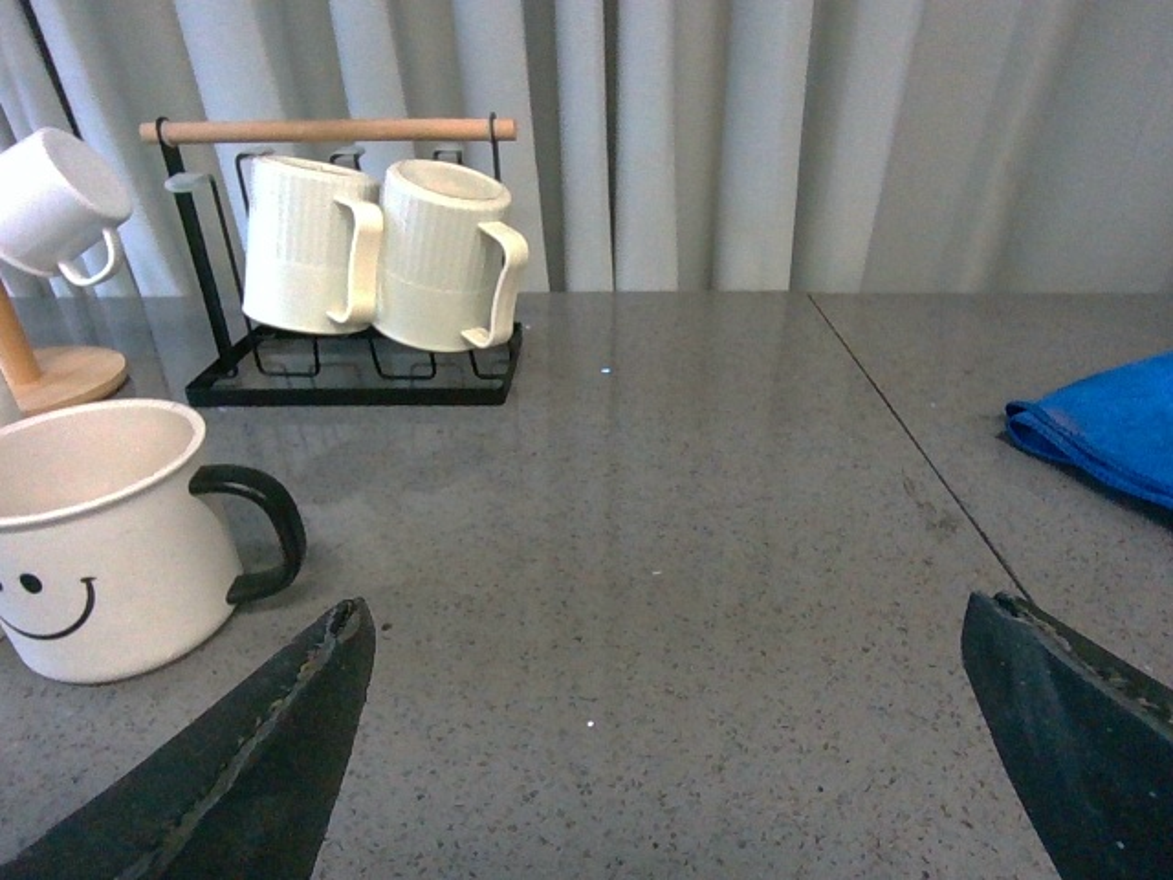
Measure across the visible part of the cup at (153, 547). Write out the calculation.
Physical size: about 11.3 cm
Endpoints: (153, 400), (153, 668)
Size in pixels = 668 - 400 = 268 px
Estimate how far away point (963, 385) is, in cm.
52.8
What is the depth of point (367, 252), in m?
0.434
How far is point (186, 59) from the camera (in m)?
0.625
